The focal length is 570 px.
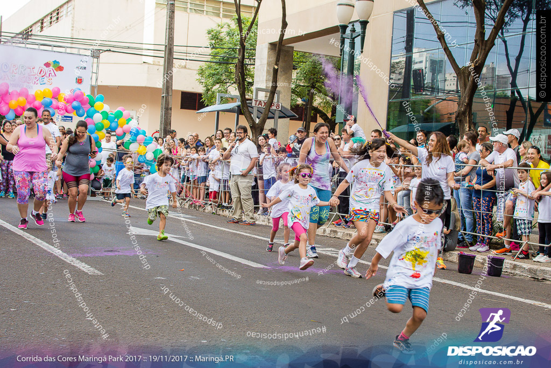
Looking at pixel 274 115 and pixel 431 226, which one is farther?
pixel 274 115

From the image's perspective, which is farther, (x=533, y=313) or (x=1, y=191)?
(x=1, y=191)

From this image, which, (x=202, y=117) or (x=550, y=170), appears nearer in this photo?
(x=550, y=170)

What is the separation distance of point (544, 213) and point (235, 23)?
31925 millimetres

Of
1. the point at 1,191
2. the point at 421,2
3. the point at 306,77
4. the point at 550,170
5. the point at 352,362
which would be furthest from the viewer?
the point at 306,77

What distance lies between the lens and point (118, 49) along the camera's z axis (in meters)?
42.1

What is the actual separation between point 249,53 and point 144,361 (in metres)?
33.5

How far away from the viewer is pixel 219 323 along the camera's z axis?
186 inches

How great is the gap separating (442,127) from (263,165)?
5231 millimetres

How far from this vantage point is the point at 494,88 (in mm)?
13797

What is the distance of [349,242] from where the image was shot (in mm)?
7082

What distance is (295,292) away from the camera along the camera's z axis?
6.00 metres

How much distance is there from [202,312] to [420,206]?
211cm

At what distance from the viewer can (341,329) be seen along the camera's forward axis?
4723 mm

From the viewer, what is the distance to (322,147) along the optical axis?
8055mm

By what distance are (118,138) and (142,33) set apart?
81.9ft

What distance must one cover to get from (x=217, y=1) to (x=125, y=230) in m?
35.8

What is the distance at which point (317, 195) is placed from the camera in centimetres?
789

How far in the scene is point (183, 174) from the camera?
54.0 feet

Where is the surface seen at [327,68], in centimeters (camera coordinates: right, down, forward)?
(278, -619, 3036)

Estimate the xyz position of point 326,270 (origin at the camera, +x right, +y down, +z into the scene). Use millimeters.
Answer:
(673, 1127, 7422)

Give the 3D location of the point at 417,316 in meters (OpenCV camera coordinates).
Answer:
(1.03, 0.95, 4.09)

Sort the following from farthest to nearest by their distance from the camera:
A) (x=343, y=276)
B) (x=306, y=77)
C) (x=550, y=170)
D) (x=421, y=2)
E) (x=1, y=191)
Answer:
(x=306, y=77)
(x=1, y=191)
(x=421, y=2)
(x=550, y=170)
(x=343, y=276)
